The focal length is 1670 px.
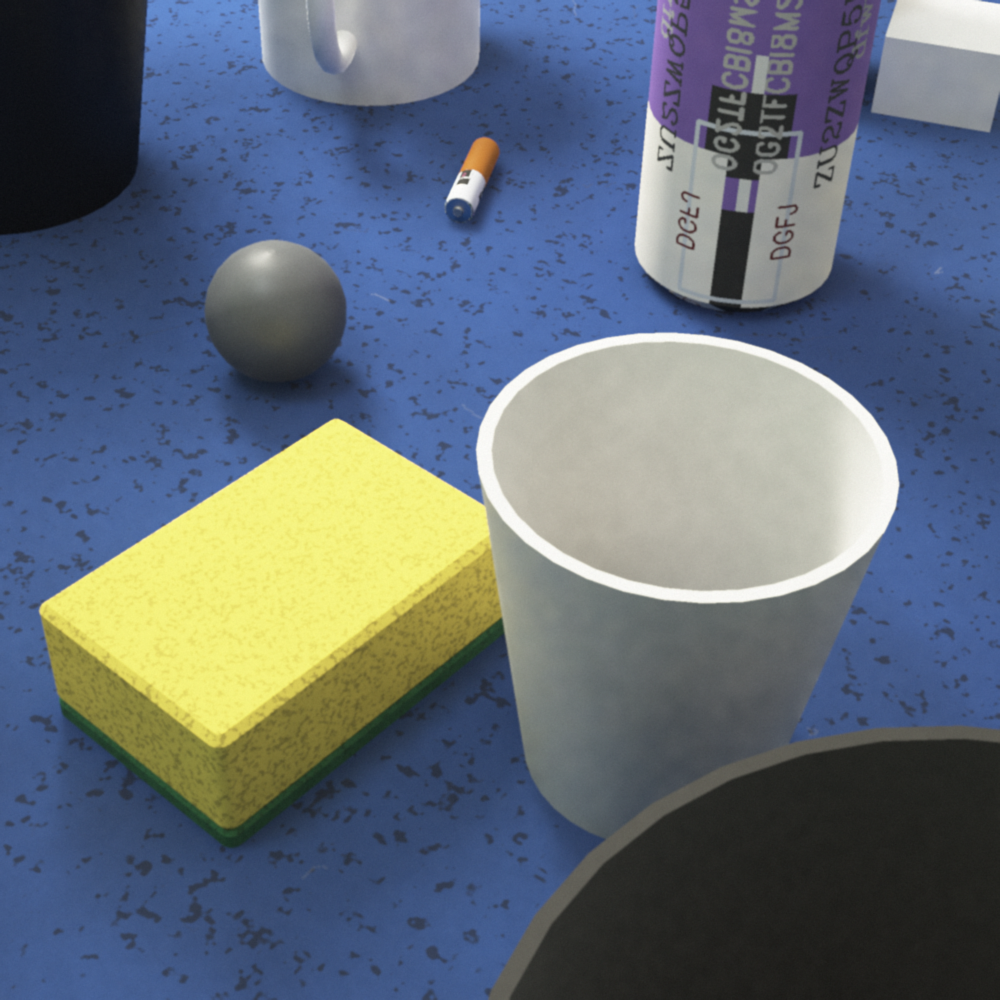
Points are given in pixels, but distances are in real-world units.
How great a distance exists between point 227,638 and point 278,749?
2.8 cm

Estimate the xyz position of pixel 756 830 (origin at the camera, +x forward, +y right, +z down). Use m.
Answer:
(0.293, 0.045, 0.058)

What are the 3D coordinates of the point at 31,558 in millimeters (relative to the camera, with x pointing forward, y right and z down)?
(454, -127, 16)

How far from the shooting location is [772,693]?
346mm

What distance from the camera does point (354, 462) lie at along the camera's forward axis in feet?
1.406

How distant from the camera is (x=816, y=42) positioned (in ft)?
1.587

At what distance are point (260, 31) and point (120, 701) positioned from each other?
0.399 meters

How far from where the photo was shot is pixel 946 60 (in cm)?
63.6

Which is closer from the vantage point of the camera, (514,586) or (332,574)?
(514,586)

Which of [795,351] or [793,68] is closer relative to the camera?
[793,68]

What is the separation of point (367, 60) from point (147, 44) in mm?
107

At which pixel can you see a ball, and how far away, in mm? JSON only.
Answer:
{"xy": [275, 311], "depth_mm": 486}

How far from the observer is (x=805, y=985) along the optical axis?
0.331 m

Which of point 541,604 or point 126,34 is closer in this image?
point 541,604

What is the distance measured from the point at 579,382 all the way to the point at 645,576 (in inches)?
2.40

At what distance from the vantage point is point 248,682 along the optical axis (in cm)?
37.0

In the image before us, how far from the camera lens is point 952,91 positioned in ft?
2.109

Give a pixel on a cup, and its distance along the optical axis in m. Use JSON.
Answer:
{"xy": [679, 512], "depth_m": 0.403}

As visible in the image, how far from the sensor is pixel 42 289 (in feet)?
1.806
